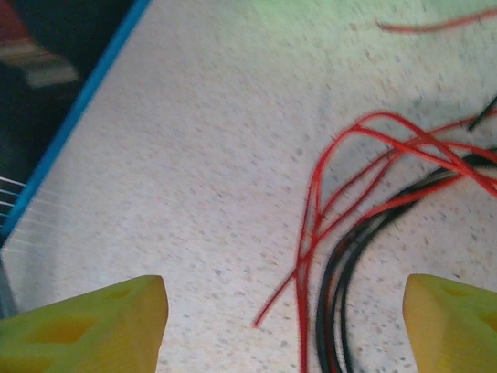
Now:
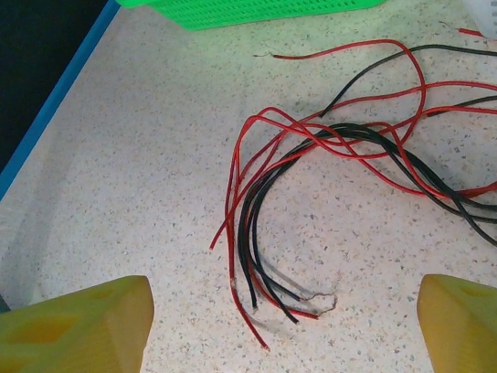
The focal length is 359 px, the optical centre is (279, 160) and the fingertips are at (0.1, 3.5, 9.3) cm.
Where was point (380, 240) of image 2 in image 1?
out of view
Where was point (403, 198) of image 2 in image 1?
out of view
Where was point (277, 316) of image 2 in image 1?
out of view
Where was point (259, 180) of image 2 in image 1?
[352, 229]
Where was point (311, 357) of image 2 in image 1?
out of view
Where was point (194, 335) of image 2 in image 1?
out of view
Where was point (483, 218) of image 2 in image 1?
out of view
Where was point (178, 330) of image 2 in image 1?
out of view
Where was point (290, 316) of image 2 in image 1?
out of view
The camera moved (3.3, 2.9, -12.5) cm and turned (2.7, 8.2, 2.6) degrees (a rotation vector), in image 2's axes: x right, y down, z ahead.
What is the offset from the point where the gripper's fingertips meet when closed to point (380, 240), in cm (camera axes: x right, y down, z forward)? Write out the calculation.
Same point in image 1: out of view, so can't triangulate
Estimated depth ≈ 26.6 cm
Right of the camera = (x − centre x) × depth / focal length = (380 − 279) × 26.6 / 359 = 7.5 cm
Down from the camera = (y − centre y) × depth / focal length = (240 − 160) × 26.6 / 359 = 5.9 cm
Offset = (right, down, depth) − fingertips = (7.5, 5.9, 26.6) − (0.1, 3.5, 9.3) = (7.4, 2.4, 17.3) cm
Between the fingers? no
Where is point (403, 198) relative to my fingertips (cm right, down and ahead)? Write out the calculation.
Same point in image 1: out of view, so can't triangulate
Estimated depth ≈ 27.0 cm
Right of the camera = (x − centre x) × depth / focal length = (403 − 279) × 27.0 / 359 = 9.3 cm
Down from the camera = (y − centre y) × depth / focal length = (198 − 160) × 27.0 / 359 = 2.9 cm
Offset = (right, down, depth) − fingertips = (9.3, 2.9, 27.0) − (0.1, 3.5, 9.3) = (9.2, -0.6, 17.7) cm
Between the fingers? no
